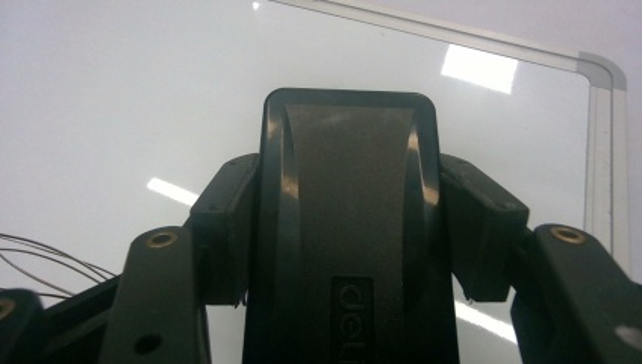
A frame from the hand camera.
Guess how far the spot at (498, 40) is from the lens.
20.5 cm
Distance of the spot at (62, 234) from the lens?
15.6 cm
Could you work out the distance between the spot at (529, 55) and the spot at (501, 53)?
1.6 cm
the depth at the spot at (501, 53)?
20.1 cm
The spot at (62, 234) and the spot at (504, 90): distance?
24.4 cm
